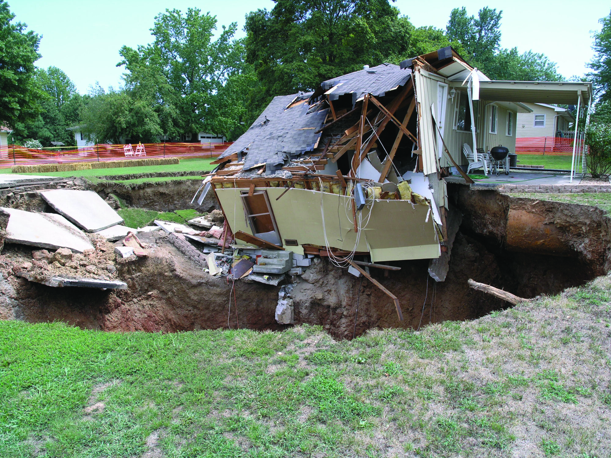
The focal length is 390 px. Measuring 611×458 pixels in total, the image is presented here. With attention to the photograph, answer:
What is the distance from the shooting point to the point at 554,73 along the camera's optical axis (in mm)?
60656

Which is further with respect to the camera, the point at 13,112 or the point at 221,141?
the point at 221,141

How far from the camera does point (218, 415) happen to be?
452 centimetres

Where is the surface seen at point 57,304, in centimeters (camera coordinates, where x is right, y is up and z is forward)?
(-600, -184, 937)

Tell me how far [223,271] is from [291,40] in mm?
16651

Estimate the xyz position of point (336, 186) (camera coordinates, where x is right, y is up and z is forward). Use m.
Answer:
(0.75, 1.02, 9.25)

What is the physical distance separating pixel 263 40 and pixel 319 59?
13.3 feet

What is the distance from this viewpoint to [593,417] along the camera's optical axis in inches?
158

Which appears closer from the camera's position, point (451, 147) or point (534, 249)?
point (534, 249)

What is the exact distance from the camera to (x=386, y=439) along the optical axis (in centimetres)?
402

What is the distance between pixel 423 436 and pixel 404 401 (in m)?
0.52

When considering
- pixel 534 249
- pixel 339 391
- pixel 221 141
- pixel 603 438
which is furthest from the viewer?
pixel 221 141

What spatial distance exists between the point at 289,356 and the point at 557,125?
36.3m

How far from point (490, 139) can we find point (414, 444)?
13863 mm

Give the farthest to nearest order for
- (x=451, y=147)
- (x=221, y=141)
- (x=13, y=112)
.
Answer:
(x=221, y=141) > (x=13, y=112) > (x=451, y=147)

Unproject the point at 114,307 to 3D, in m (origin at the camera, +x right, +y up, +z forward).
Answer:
(-4.88, -2.01, 9.87)

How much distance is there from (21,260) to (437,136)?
10955 mm

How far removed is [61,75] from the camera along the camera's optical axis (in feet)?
241

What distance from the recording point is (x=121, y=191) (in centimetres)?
1544

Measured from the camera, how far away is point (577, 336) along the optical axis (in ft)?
17.5

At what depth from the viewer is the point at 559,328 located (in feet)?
18.3

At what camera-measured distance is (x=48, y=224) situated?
10.8 m
